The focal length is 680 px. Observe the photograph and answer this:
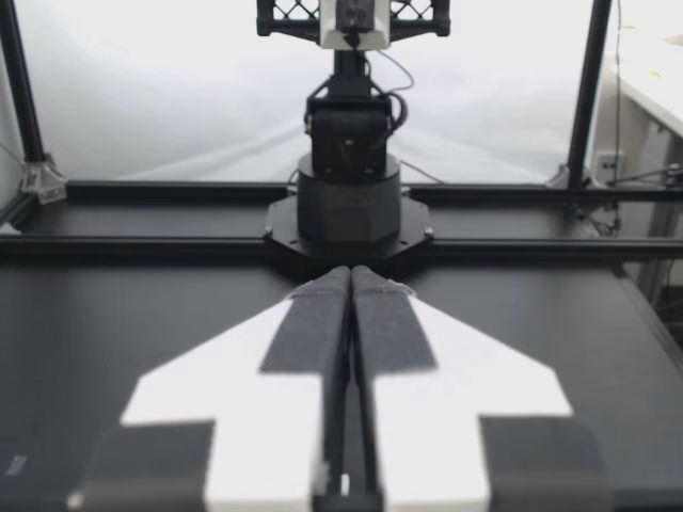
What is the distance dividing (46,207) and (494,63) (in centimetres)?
64.2

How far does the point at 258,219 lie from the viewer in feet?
2.881

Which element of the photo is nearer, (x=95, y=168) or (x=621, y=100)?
(x=95, y=168)

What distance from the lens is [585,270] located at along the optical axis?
76.4 cm

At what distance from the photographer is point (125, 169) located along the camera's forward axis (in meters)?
1.024

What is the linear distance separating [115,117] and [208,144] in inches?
5.35

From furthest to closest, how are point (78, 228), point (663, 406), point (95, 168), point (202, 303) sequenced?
point (95, 168)
point (78, 228)
point (202, 303)
point (663, 406)

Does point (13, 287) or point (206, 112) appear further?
point (206, 112)

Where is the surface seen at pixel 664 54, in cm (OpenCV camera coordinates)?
(67.3, -44.2, 151.8)

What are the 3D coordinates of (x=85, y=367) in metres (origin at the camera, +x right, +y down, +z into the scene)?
(-0.248, 0.104, 0.610)

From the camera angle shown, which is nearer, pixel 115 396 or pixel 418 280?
pixel 115 396

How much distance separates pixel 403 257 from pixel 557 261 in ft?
0.588

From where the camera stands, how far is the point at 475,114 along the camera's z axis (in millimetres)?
990

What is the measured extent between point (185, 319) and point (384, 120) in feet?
0.924

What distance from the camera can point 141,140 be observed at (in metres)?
1.007

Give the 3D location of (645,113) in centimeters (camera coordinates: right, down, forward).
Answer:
(58.9, -29.0, 141.8)

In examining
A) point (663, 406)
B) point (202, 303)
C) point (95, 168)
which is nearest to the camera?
point (663, 406)

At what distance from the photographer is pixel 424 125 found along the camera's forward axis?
100.1 centimetres

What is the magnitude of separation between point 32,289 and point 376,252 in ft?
1.219

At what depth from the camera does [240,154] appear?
3.414ft

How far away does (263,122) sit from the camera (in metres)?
1.020

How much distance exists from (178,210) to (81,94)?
235mm

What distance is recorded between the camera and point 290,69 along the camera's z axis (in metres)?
0.985
